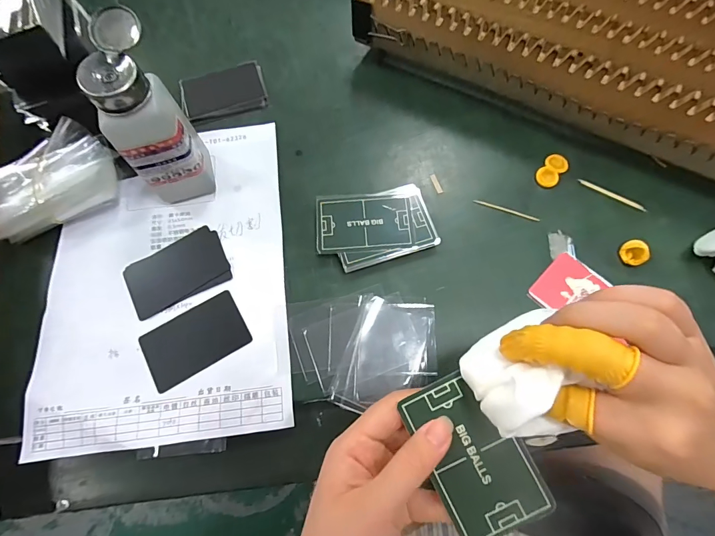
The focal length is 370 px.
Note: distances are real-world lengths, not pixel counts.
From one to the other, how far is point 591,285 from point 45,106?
534mm

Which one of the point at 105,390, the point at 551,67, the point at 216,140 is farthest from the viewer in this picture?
the point at 216,140

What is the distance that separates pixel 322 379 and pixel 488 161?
26.0cm

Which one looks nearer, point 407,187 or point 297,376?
point 297,376

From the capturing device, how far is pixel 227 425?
286 millimetres

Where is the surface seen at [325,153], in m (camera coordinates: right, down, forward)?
(-0.032, -0.116, 0.376)

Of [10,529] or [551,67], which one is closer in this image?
[551,67]

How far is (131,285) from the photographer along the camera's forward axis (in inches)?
12.96

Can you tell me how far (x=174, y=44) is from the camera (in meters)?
0.41

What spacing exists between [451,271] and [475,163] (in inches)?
4.69

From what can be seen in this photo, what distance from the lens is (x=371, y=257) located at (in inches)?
12.83

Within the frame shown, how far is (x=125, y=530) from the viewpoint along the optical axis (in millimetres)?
926

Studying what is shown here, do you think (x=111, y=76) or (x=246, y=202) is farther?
(x=246, y=202)

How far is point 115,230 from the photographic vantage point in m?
0.35

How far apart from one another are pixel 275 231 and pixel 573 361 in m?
0.26

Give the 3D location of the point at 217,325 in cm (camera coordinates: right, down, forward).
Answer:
(-11.9, 4.9, 31.6)

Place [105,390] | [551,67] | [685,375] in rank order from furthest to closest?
1. [551,67]
2. [105,390]
3. [685,375]

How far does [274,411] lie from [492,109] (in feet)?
1.18

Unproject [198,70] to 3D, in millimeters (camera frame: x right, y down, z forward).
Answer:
(-170, -211, 397)

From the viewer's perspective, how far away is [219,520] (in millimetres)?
959

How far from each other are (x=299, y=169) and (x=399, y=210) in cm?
11.0

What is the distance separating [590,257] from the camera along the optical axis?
33.5 cm

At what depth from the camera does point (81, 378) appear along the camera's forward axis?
29.5 centimetres
